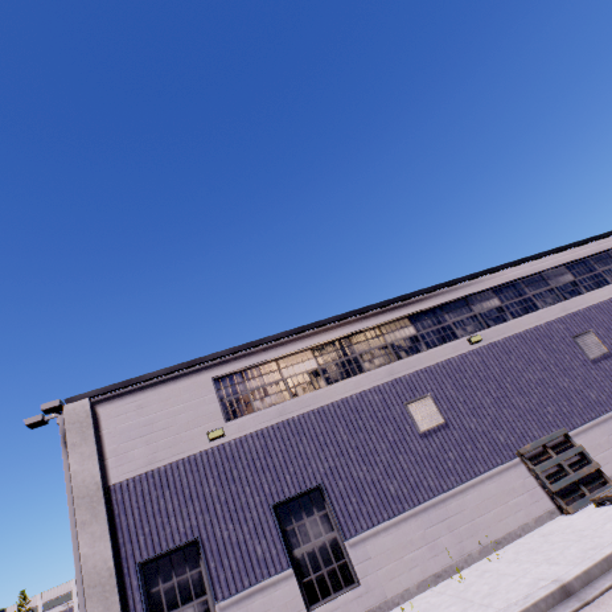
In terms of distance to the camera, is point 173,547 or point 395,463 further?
point 395,463

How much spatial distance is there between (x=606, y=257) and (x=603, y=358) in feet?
18.0

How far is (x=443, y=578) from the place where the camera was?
11501 millimetres

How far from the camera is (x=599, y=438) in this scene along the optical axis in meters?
14.2

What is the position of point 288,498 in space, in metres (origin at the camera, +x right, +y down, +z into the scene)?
(-0.50, 5.30, 11.93)

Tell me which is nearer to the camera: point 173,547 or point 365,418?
point 173,547

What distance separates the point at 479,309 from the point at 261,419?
920cm

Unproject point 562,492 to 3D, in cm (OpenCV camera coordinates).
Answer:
(753, 548, 1311)

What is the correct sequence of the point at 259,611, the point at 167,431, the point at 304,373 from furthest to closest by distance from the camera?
the point at 304,373 > the point at 167,431 > the point at 259,611

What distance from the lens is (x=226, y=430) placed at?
41.1 feet

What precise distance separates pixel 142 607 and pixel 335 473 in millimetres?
5641

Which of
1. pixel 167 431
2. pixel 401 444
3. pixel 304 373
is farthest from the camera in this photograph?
pixel 304 373

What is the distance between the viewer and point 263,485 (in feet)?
39.2

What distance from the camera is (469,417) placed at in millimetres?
13884

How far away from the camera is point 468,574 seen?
11.0 m

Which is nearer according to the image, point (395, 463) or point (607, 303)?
point (395, 463)

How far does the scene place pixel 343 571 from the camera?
11.4 m

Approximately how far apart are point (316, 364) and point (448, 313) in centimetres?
553

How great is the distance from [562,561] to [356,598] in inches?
194

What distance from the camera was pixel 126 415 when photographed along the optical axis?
12.3 m

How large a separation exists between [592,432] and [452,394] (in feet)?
15.1

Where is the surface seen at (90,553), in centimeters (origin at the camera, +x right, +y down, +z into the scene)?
(-525, 599, 1042)

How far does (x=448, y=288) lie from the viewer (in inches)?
647
